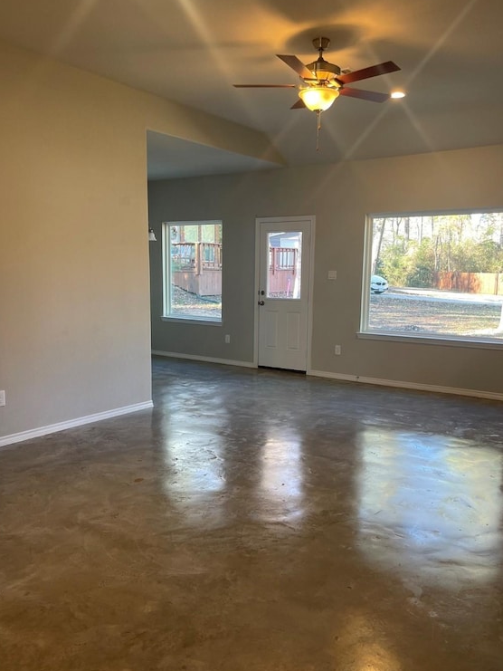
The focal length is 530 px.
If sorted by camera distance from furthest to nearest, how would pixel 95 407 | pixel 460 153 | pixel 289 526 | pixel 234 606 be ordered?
1. pixel 460 153
2. pixel 95 407
3. pixel 289 526
4. pixel 234 606

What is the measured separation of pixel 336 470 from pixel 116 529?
158 centimetres

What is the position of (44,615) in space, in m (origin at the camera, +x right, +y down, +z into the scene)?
(-0.83, 1.12, 2.12)

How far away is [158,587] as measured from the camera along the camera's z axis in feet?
7.58

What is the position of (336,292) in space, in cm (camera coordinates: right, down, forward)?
(108, -54, 670)

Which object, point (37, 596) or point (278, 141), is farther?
point (278, 141)

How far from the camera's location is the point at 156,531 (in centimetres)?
280

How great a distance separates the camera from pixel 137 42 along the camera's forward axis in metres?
3.71

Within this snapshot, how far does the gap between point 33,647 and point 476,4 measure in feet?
12.6

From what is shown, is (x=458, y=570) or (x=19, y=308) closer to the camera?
(x=458, y=570)

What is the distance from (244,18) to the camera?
329cm

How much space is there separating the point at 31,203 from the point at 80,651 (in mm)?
3274

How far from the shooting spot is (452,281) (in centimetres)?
608

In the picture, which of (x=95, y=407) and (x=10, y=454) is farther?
(x=95, y=407)

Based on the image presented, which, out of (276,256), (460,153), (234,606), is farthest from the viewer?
(276,256)

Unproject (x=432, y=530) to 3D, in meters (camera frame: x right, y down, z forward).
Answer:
(0.98, 1.05, 2.83)

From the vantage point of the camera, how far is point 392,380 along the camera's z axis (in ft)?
21.1

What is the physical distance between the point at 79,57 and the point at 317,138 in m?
2.58

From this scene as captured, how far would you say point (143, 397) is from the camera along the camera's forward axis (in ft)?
17.3

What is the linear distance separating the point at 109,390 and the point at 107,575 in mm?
2673

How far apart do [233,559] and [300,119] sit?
177 inches

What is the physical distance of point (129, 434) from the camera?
4.44m

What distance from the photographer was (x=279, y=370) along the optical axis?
23.7 ft
